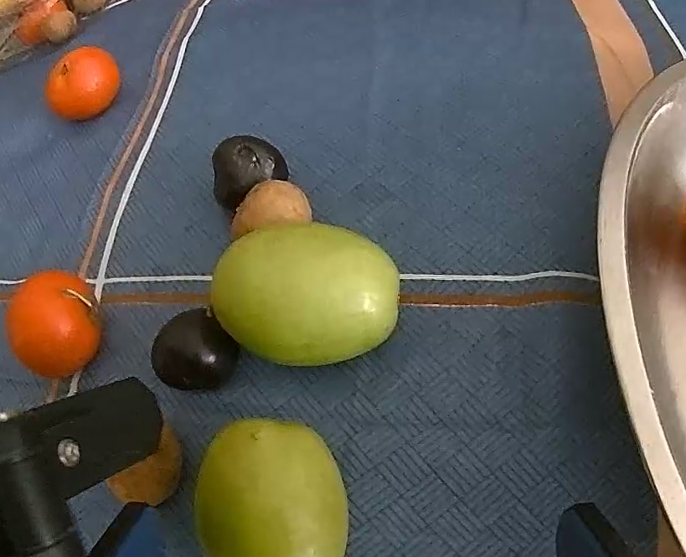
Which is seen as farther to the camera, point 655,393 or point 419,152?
point 419,152

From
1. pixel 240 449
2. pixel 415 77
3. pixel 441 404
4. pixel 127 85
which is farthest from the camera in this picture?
pixel 127 85

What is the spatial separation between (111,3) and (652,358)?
370 millimetres

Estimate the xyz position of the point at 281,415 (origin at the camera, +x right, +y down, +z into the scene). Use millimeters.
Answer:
(-18, 39, 141)

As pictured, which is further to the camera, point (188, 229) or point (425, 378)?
point (188, 229)

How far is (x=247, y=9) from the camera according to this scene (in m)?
0.24

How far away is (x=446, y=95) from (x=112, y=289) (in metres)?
0.14

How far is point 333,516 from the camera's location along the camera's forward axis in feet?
0.34

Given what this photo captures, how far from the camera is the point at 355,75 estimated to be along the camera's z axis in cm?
20.0

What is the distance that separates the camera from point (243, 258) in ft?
0.42

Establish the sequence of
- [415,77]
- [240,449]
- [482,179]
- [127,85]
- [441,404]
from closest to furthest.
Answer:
[240,449] < [441,404] < [482,179] < [415,77] < [127,85]

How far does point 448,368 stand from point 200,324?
0.07m

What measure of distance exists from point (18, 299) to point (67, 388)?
3.6 centimetres

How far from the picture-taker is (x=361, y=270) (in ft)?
0.41

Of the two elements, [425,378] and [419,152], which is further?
[419,152]

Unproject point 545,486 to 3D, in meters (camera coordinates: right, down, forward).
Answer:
(0.053, 0.053, 0.119)

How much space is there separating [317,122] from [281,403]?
4.24 inches

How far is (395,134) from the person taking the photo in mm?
181

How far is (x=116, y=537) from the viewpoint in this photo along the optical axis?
83 mm

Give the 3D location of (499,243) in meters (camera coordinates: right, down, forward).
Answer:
(0.048, -0.012, 0.154)

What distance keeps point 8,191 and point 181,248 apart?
0.413 ft

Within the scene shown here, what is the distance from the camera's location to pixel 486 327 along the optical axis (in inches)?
5.61

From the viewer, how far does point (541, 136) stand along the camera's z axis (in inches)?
6.68
